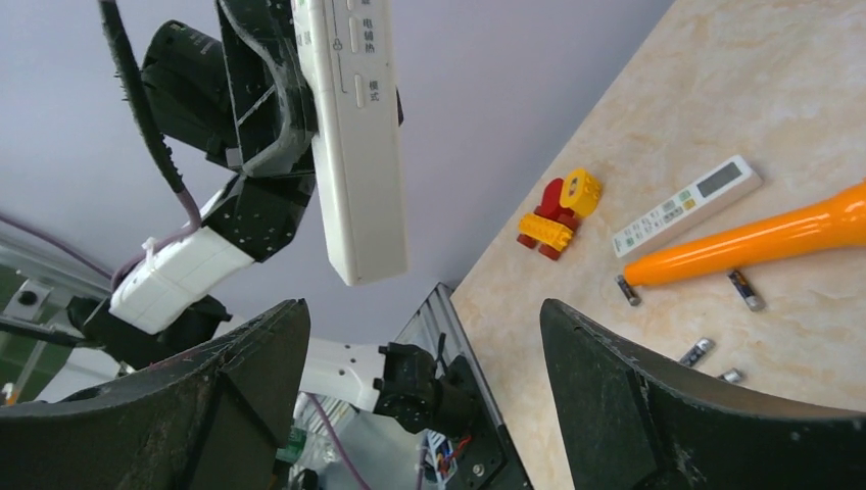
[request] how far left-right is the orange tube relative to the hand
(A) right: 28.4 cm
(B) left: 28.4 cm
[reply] (A) right: 28.4 cm
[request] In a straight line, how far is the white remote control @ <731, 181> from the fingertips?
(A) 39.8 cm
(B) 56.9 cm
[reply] (A) 39.8 cm
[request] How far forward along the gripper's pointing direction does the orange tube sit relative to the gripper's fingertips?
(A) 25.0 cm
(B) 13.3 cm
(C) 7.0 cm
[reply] (B) 13.3 cm
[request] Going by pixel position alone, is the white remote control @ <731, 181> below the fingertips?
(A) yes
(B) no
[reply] (B) no
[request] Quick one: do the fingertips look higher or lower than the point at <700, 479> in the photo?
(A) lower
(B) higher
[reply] (B) higher
